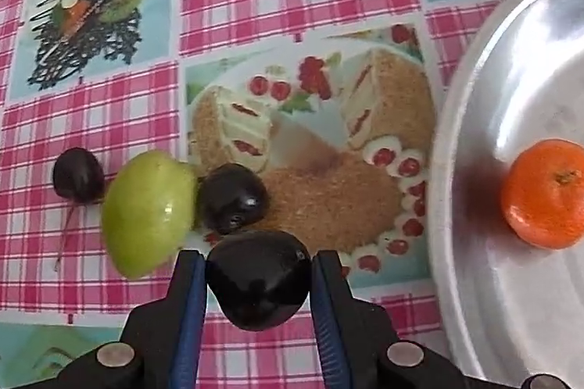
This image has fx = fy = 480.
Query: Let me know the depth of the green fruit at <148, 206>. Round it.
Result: ~18 cm
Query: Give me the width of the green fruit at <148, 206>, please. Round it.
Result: ~4 cm
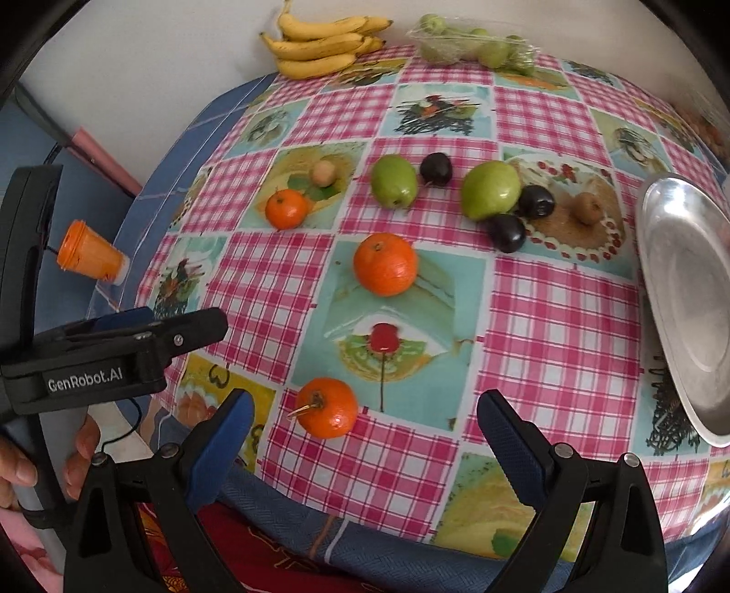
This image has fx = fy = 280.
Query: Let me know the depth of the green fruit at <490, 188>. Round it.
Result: ~15 cm
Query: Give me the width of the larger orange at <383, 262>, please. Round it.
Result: ~4 cm
